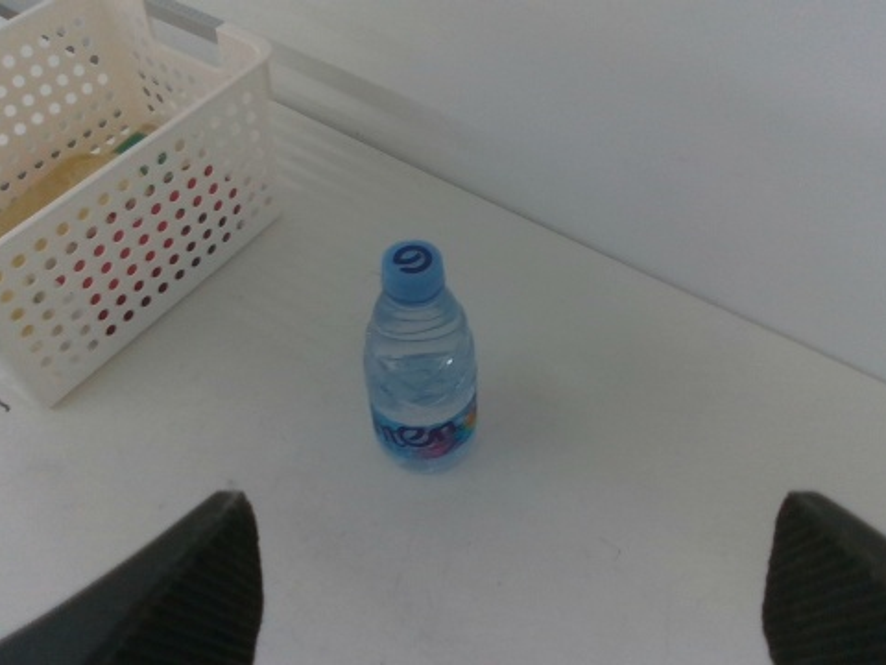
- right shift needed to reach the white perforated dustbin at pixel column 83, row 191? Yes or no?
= No.
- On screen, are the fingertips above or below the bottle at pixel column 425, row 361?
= Below.
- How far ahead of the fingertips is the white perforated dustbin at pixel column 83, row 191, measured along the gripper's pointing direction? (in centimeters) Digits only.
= 37.6
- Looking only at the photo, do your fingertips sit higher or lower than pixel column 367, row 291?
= Lower.
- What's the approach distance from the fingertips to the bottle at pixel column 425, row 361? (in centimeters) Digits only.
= 31.4
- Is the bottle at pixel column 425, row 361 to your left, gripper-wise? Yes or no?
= Yes.
